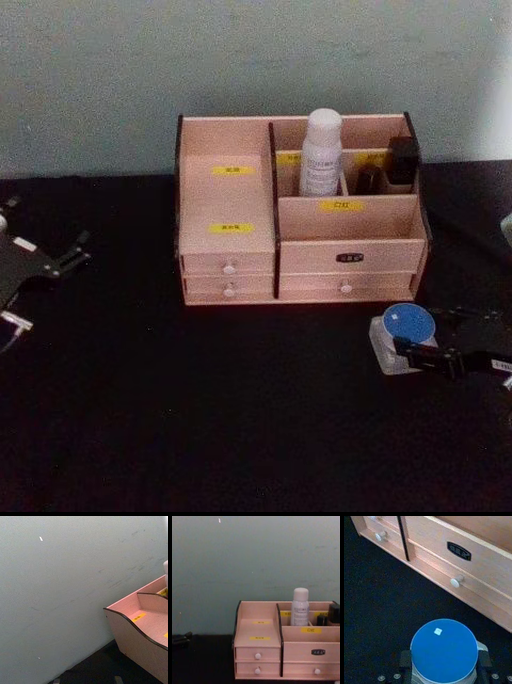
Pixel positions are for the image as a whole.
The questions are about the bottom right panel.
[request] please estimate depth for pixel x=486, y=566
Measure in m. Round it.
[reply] 0.21 m
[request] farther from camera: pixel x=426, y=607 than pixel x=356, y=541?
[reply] no
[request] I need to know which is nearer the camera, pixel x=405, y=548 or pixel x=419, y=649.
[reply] pixel x=419, y=649
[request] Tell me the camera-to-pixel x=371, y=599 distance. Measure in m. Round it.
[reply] 0.28 m
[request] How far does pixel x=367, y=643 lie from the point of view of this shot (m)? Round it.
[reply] 0.25 m
